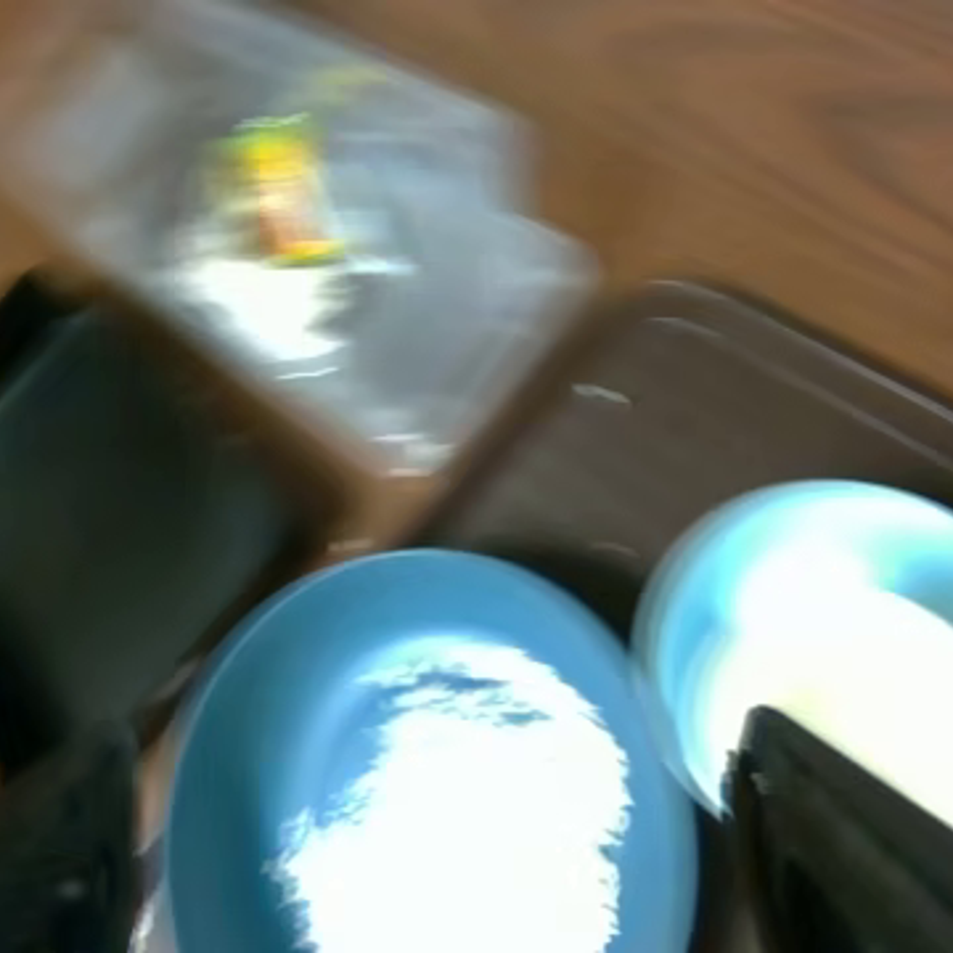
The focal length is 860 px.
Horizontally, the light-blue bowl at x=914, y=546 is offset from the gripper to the right.
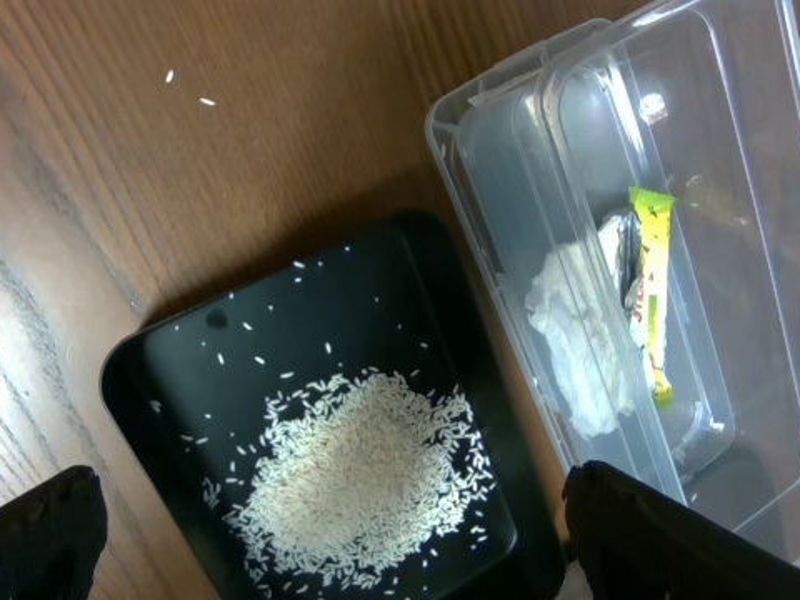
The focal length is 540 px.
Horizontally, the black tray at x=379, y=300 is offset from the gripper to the right.
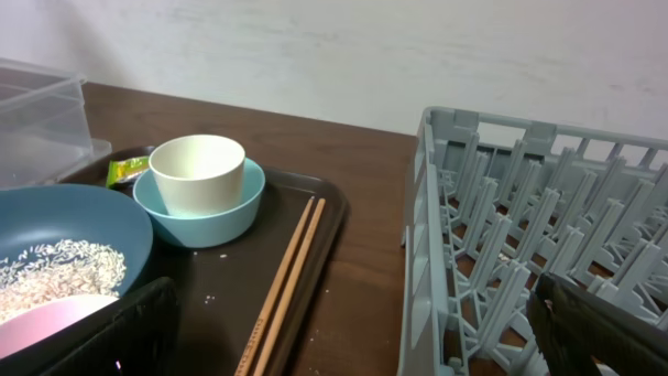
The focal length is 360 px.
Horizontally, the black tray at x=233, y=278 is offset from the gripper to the left.
